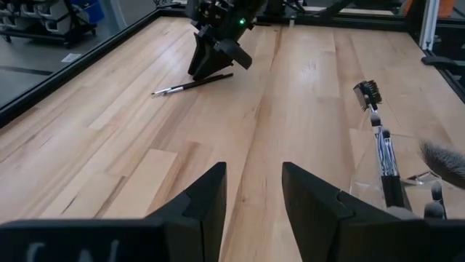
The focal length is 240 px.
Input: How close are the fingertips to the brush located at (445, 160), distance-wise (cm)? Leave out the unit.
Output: 11.9
